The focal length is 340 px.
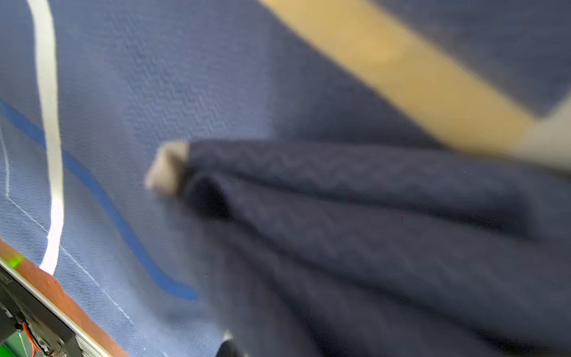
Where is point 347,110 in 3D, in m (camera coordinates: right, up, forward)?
(0.011, 0.012, 0.064)

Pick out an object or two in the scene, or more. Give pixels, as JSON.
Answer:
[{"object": "pillowcase", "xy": [410, 236]}]

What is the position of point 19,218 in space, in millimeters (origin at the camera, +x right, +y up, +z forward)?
(-144, -20, 182)

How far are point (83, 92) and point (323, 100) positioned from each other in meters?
0.071

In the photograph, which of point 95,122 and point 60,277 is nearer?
point 95,122

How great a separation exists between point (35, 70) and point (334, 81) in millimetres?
93

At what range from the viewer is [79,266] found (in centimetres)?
17.6

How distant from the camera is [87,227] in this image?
0.487 feet

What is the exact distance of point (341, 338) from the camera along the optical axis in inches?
2.52

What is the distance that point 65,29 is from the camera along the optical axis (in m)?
0.084

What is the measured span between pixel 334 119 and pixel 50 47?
8.0 cm

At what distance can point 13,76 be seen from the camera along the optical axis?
10.8cm

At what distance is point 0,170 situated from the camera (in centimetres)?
16.0

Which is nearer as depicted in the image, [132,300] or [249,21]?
[249,21]

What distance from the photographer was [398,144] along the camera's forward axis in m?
0.063

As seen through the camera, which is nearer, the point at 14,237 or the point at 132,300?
the point at 132,300

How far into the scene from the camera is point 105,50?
8.1cm

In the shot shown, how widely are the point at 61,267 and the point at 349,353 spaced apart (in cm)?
18.7
